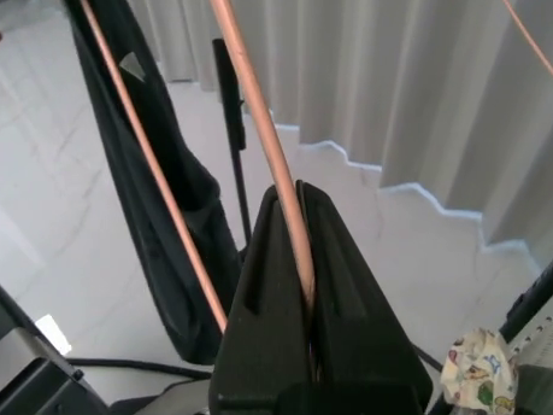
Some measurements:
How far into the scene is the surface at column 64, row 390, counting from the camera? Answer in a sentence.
Relative to the camera, the surface at column 64, row 390 sits at a depth of 37.8 centimetres.
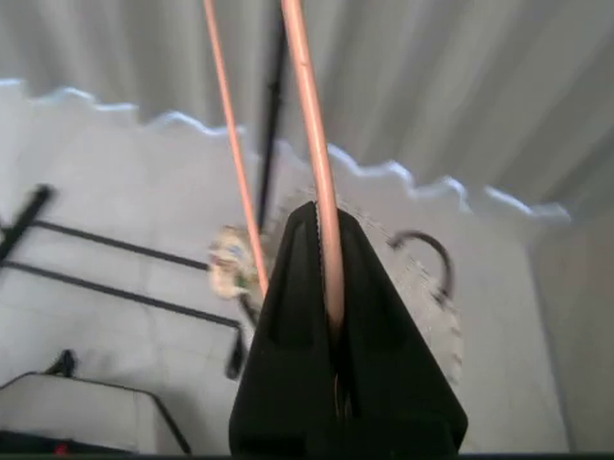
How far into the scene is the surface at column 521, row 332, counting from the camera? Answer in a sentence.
Relative to the camera, the surface at column 521, row 332 sits at a depth of 123.4 centimetres.
